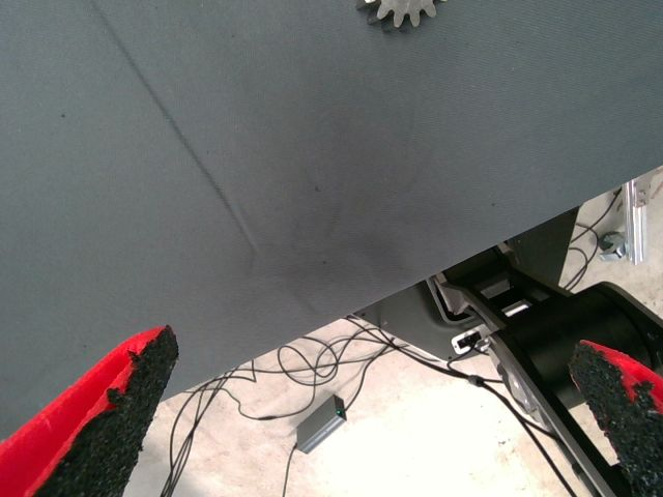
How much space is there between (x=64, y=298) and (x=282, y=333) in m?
0.12

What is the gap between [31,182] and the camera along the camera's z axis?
0.649ft

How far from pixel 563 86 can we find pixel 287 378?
4.006 ft

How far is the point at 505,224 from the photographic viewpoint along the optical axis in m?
0.24

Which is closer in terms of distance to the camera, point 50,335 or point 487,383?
point 50,335

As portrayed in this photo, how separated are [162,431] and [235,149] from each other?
4.526 ft

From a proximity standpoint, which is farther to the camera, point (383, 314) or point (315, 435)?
point (315, 435)

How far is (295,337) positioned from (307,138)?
0.401 ft

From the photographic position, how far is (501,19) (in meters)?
0.20

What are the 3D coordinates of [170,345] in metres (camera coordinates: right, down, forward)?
(-0.038, 0.021, 0.091)

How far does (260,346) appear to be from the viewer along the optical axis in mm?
254

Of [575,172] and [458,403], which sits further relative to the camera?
[458,403]

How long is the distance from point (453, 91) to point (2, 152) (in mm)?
223

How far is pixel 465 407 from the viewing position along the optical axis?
4.638 feet

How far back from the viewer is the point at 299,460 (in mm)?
1440

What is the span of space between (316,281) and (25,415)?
7.97 inches

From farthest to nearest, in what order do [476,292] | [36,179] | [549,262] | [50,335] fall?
[549,262]
[476,292]
[50,335]
[36,179]

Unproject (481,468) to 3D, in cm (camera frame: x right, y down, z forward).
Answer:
(55.9, 84.5, 156.2)

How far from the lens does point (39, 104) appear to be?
0.604 feet

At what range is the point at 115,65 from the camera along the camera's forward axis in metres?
0.18

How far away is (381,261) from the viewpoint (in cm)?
24.2

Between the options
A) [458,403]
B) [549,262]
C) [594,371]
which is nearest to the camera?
[594,371]

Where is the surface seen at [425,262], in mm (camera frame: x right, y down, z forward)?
(53, 6, 246)
